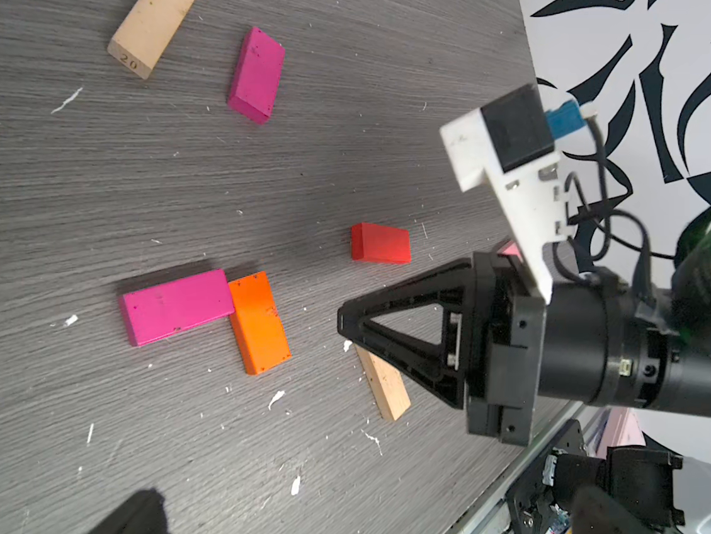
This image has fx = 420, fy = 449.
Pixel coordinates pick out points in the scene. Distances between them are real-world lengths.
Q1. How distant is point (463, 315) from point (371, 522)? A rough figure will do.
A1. About 23 cm

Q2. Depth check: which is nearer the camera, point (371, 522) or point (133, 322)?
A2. Point (133, 322)

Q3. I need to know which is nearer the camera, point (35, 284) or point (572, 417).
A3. Point (35, 284)

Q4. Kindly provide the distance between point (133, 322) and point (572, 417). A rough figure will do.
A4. About 59 cm

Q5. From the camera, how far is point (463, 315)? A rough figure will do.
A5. About 20 cm

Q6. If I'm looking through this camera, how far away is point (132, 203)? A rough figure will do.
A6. About 26 cm

